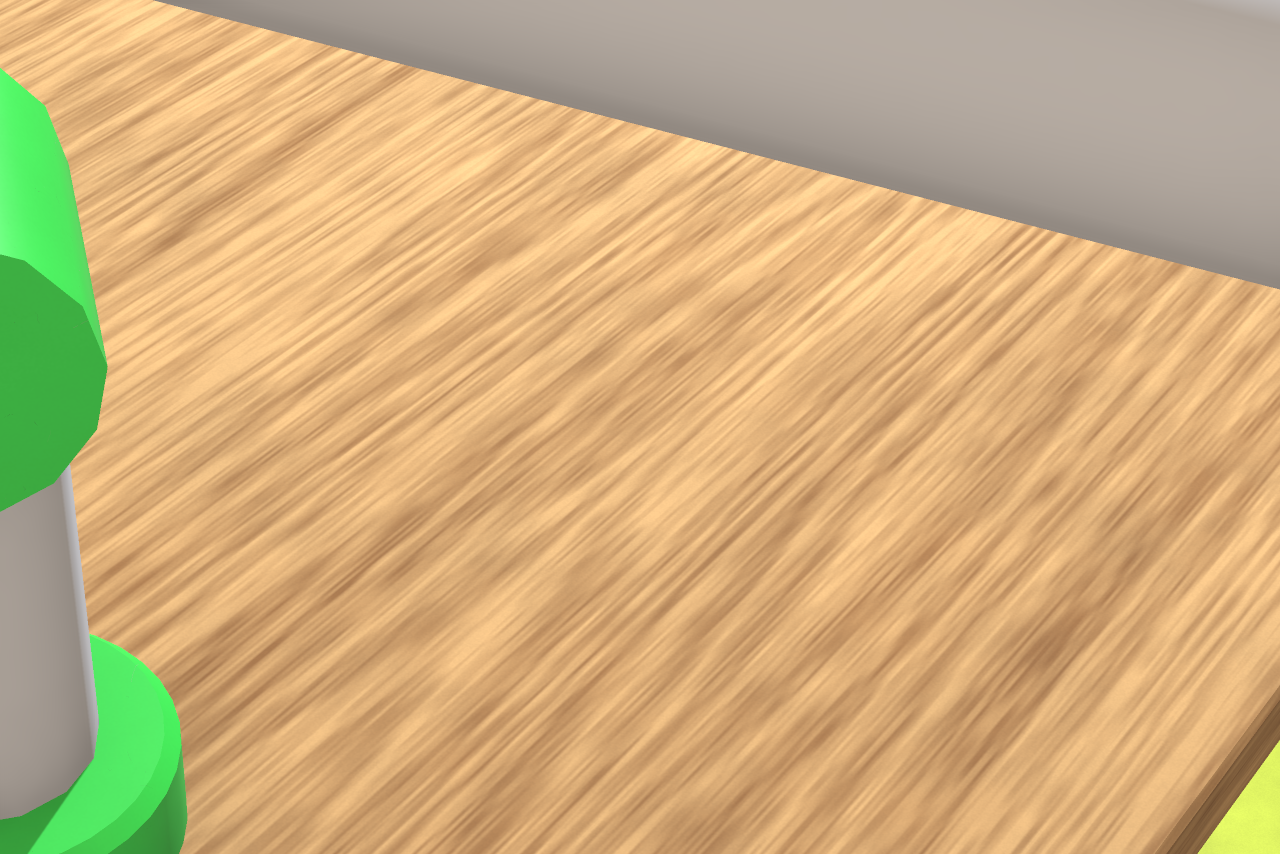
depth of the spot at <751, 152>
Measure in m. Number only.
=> 0.467
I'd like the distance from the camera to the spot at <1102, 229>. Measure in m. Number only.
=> 0.456
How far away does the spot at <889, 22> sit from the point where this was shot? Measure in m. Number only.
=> 0.438
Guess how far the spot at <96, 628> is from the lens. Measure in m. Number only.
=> 0.751
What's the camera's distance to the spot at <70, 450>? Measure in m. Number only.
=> 0.567
